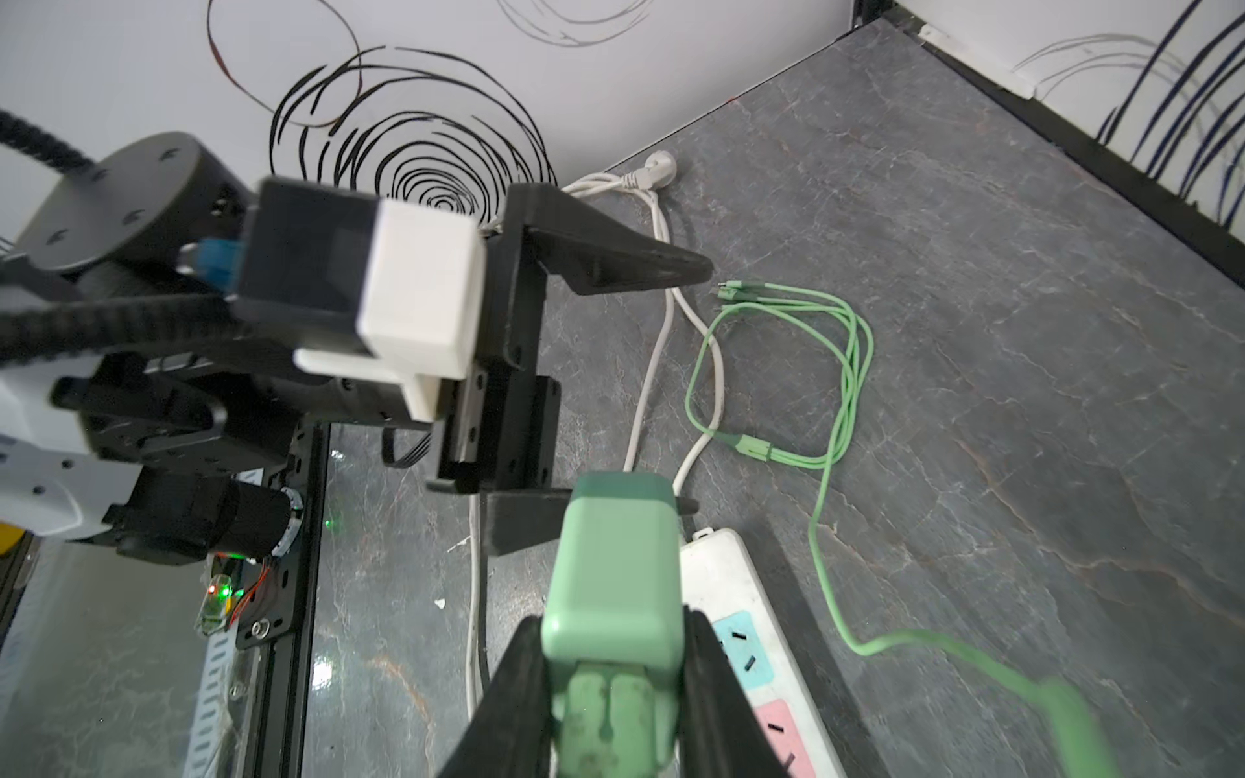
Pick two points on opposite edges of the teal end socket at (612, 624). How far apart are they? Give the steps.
True size ≈ 2.5 cm
Edge pixels: (542, 624), (683, 624)
Size in the image = 683 - 542 = 141 px
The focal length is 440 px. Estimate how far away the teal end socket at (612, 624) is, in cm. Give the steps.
Distance = focal length * true size / size in the image = 440 * 2.5 / 141 = 7.8 cm
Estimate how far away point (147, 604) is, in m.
0.477
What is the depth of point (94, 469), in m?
0.294
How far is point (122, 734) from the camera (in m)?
0.415
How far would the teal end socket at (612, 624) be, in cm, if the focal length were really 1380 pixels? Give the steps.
Distance = focal length * true size / size in the image = 1380 * 2.5 / 141 = 24.5 cm
